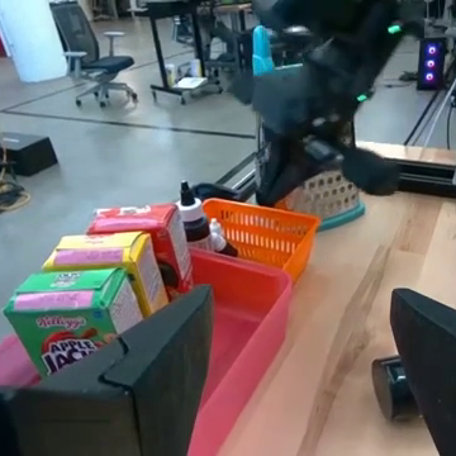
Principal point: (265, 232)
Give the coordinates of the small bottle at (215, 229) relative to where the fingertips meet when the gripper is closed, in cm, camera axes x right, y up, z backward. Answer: (-6.8, 2.1, -37.1)
